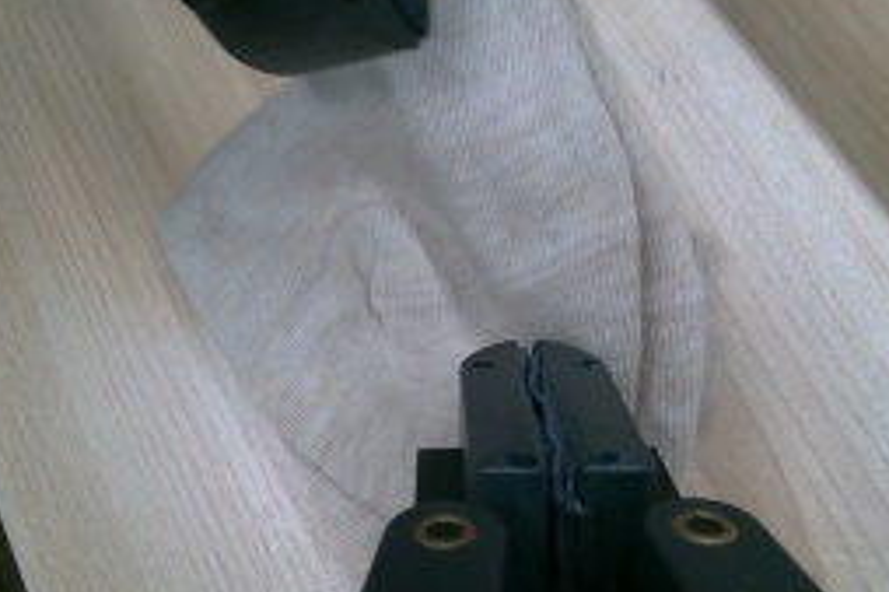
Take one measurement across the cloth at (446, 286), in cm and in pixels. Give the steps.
Physical size ~ 8.8 cm
Edges: (249, 396), (659, 168)
Apparent size = sqrt((659 - 249)**2 + (396 - 168)**2) = 469 px
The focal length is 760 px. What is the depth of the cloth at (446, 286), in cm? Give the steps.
Depth = focal length * physical size / apparent size = 760 * 8.8 / 469 = 14.3 cm
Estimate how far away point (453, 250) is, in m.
0.141
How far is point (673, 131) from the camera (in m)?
0.143
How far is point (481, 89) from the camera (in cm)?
14.6
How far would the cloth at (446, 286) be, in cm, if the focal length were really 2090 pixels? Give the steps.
Depth = focal length * physical size / apparent size = 2090 * 8.8 / 469 = 39.2 cm
